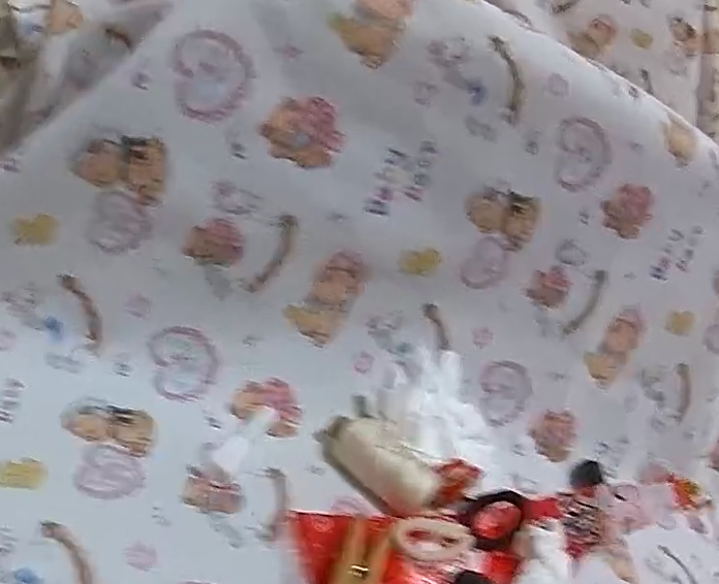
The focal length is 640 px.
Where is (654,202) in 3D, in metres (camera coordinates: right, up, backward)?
(0.156, 0.054, -0.307)

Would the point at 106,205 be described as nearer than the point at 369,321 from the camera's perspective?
Yes

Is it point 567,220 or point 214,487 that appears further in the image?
point 567,220

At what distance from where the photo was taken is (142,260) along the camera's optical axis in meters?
0.256

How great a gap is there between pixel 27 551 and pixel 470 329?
0.228m

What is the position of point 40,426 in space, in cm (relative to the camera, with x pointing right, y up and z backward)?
(-12.4, -5.0, -22.2)

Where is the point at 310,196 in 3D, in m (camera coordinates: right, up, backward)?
(-0.019, 0.040, -0.265)

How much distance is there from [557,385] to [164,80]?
0.247 meters

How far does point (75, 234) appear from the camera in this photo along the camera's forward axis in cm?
24.2

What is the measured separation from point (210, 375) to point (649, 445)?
0.270 meters

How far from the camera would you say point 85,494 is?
0.666ft

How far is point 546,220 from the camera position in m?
0.299

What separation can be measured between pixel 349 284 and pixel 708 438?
0.269 meters

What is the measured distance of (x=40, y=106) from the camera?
265 millimetres

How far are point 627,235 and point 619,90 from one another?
75mm

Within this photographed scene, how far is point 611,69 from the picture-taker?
18.46 inches

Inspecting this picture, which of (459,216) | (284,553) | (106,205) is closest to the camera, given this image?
(284,553)

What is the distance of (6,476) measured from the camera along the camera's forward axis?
194 mm

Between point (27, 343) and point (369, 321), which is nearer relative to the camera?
point (27, 343)

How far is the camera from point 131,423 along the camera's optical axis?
244 mm

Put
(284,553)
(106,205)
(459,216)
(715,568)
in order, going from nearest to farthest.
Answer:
(284,553) → (106,205) → (459,216) → (715,568)

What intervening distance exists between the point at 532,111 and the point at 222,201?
0.143 meters

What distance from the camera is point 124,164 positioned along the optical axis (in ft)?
0.767
